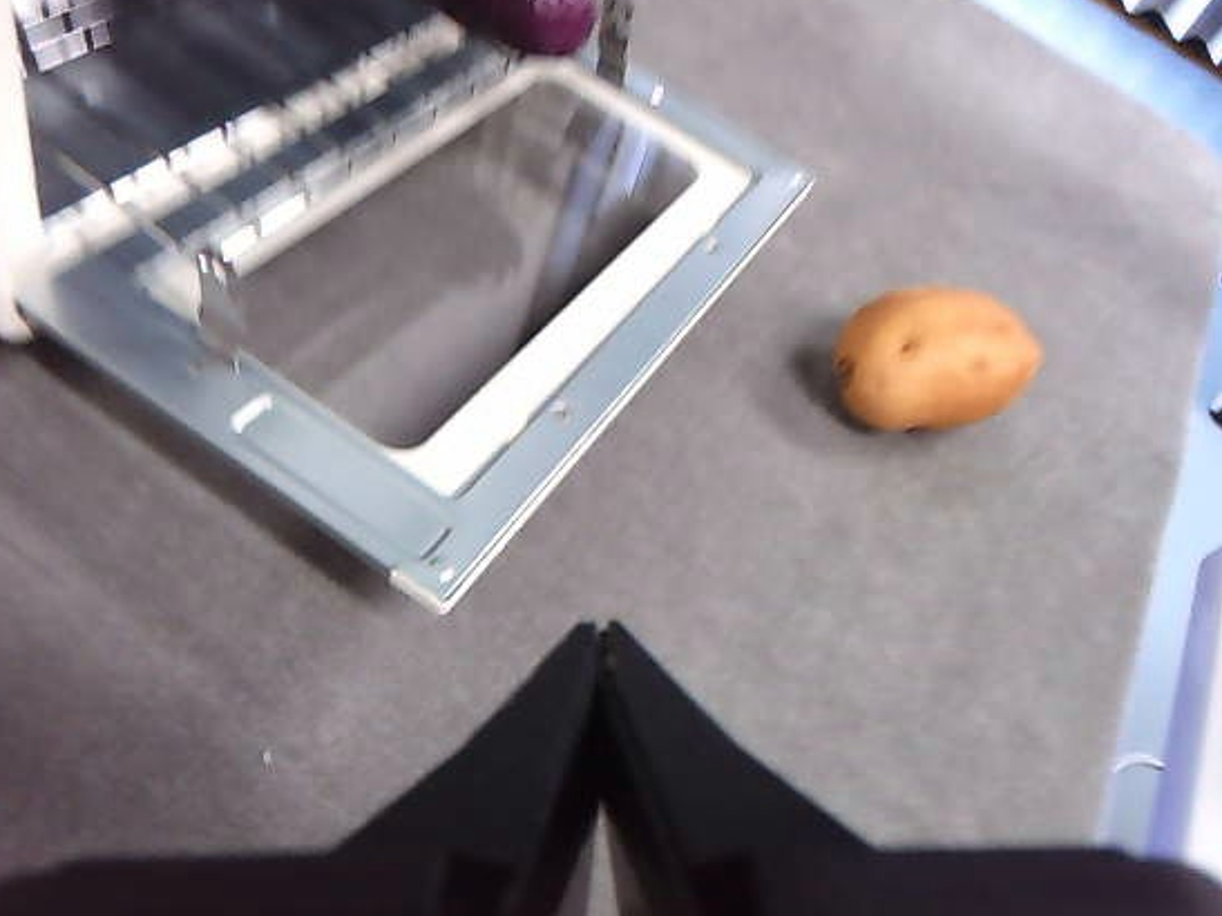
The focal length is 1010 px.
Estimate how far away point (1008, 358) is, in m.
0.43
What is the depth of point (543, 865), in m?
0.09
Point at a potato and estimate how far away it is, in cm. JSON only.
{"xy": [925, 356], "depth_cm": 41.8}
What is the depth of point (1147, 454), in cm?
50.8
